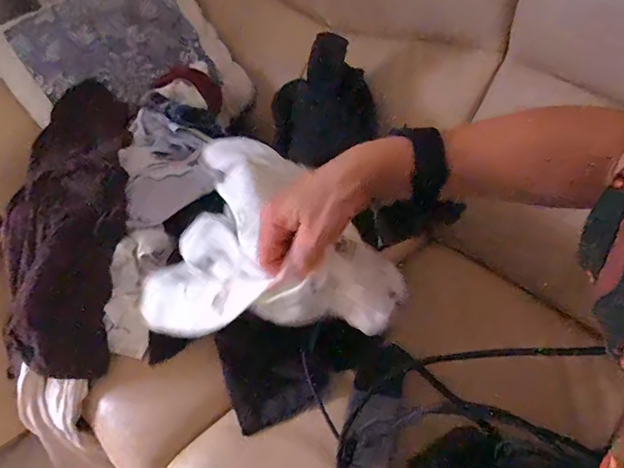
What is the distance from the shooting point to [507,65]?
0.613 m

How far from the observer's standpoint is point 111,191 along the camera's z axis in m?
0.604

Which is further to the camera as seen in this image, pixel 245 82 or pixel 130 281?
pixel 245 82

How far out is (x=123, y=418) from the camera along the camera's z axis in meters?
0.548

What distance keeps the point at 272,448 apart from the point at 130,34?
0.796 metres

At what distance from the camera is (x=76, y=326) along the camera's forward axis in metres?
0.574

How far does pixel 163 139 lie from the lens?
733 mm

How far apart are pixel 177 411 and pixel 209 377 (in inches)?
2.20

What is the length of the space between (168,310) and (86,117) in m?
0.440

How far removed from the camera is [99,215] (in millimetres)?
593

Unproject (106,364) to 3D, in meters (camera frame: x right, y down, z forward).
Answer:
(-0.275, 0.175, 0.579)

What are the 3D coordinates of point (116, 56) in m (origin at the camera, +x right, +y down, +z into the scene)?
(-0.376, -0.342, 0.831)

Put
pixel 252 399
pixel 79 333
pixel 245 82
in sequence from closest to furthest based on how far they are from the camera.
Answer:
1. pixel 252 399
2. pixel 79 333
3. pixel 245 82

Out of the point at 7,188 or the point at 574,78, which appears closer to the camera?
the point at 574,78

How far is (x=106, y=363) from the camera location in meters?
0.581

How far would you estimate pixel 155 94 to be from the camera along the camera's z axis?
76.6 cm

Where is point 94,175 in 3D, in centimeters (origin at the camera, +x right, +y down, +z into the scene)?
(-30.6, -8.2, 60.8)

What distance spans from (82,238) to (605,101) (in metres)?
0.702

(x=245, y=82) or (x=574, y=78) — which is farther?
(x=245, y=82)

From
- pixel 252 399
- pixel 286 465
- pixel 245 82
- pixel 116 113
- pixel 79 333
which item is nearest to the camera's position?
pixel 286 465

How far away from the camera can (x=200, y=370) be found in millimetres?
554

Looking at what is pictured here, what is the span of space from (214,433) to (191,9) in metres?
0.820

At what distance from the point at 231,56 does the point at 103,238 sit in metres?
0.486
